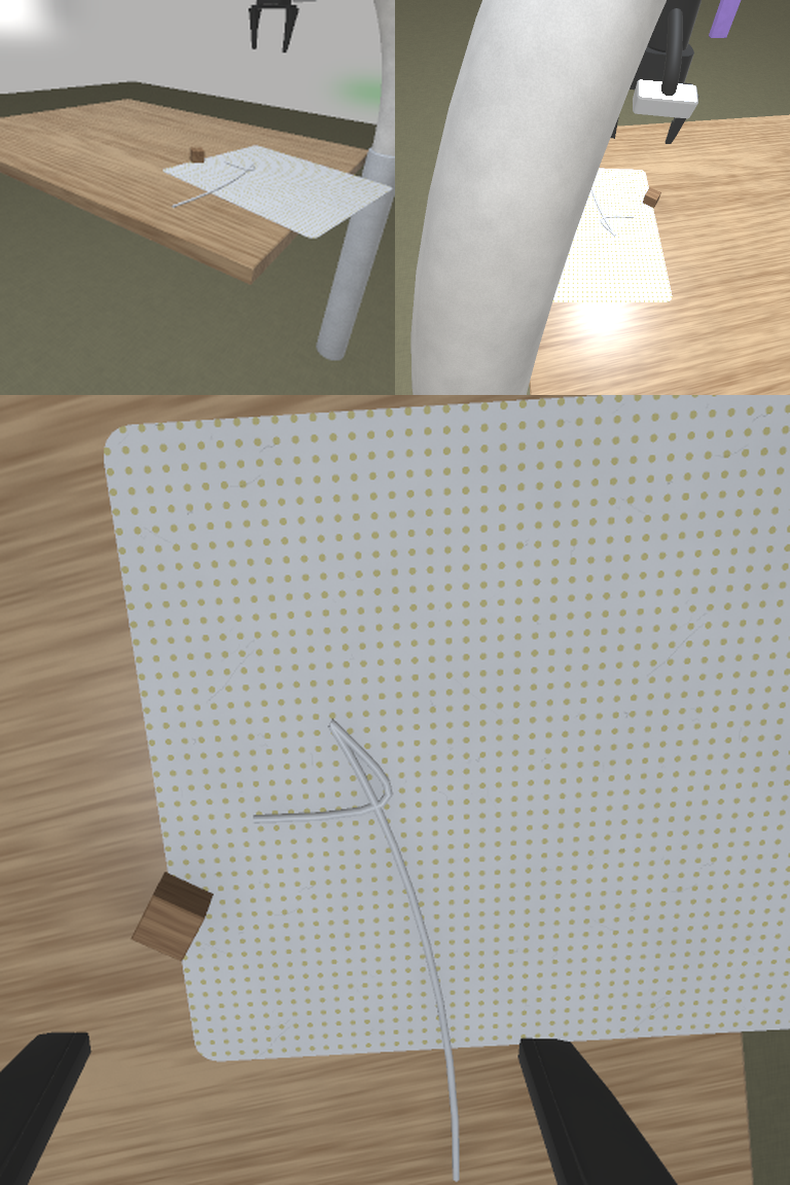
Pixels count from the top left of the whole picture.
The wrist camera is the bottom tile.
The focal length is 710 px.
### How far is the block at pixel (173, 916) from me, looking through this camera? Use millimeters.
The block at pixel (173, 916) sits about 345 mm away.

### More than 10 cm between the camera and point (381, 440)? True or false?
True.

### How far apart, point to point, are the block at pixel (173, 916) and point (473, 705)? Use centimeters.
They're about 18.2 cm apart.

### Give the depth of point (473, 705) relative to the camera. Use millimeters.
About 351 mm.

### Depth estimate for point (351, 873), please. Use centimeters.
Roughly 37.5 cm.

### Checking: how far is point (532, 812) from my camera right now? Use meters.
Estimated at 0.372 m.

